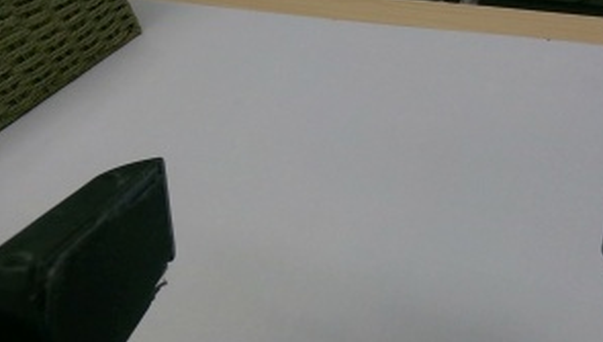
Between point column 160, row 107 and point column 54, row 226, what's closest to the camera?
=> point column 54, row 226
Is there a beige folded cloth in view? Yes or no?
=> no
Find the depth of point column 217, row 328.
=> 9.1 in
